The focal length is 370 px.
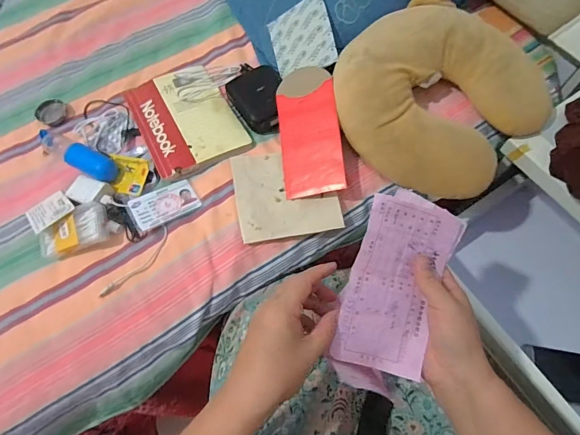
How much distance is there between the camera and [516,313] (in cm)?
62.1

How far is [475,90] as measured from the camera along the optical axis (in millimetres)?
521

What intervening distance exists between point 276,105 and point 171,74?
0.20 m

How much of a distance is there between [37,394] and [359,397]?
1.250 ft

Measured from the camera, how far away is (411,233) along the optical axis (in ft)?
1.20

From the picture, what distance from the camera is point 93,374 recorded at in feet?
1.49

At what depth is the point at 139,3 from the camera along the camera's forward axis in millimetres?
701

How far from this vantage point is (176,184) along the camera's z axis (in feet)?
1.71

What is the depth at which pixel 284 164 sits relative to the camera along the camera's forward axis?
0.53m

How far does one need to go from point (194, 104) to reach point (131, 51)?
183 millimetres

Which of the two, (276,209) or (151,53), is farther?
(151,53)

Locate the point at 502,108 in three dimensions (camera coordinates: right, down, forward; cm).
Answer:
(29.5, -15.2, 51.2)

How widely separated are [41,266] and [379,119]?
48.5cm

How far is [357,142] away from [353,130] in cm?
1.7

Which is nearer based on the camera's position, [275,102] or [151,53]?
[275,102]

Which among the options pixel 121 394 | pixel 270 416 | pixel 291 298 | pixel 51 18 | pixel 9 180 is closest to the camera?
pixel 291 298

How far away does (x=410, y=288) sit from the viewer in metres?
0.37

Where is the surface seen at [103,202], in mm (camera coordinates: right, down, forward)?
(-253, -20, 501)

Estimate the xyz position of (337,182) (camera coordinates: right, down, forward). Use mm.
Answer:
(63, -47, 496)

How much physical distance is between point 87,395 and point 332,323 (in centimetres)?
33.6

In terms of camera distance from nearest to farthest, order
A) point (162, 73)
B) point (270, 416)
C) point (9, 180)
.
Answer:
point (270, 416) < point (9, 180) < point (162, 73)

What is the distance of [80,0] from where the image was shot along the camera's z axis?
730 millimetres

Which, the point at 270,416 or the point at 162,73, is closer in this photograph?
the point at 270,416
